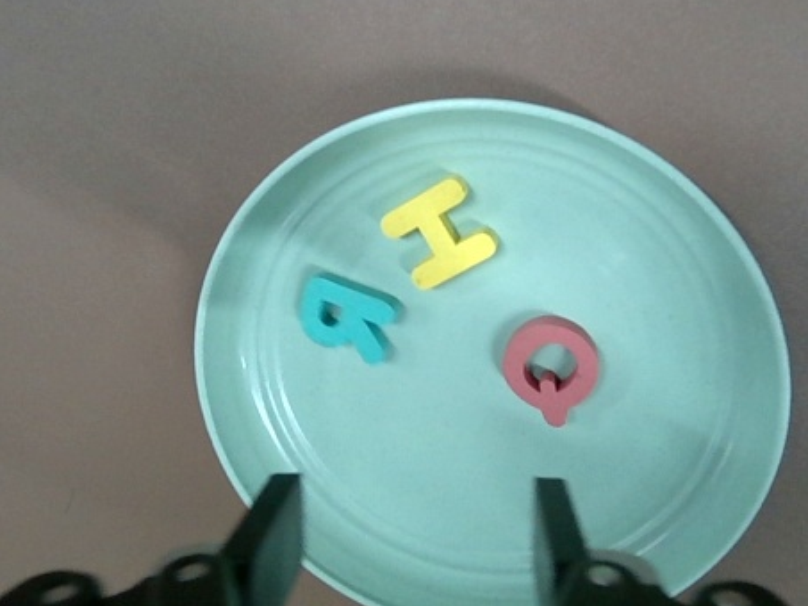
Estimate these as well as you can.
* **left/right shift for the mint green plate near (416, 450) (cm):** left 0.7
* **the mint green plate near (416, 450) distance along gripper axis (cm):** 10.1
